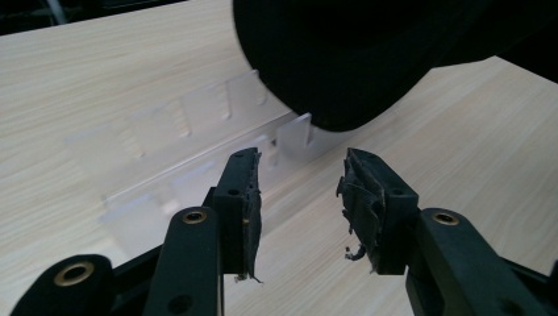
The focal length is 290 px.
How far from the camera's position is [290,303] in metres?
0.19

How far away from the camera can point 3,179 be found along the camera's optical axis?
227 millimetres

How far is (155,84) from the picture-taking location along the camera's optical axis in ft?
1.06

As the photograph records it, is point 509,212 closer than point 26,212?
No

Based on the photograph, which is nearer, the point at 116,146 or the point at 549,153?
the point at 116,146

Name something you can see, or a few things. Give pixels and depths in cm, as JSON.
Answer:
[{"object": "fabric", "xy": [342, 53], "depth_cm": 18.4}, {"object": "rack", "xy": [198, 132], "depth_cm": 23.5}]

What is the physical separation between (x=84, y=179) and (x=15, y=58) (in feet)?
0.74

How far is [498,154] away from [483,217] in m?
0.09

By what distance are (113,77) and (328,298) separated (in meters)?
0.32

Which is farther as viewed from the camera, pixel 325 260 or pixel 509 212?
pixel 509 212

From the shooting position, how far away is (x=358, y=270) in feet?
0.67

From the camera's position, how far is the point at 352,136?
0.29m

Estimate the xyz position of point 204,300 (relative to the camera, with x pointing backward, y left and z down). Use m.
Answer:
(-0.049, 0.013, 0.024)

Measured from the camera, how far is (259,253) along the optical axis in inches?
8.12

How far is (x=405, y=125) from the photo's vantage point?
31.4 cm

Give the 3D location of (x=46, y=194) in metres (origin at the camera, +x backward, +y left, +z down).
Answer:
(-0.222, 0.182, 0.028)

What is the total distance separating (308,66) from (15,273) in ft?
0.78

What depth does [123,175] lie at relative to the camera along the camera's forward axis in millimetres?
214
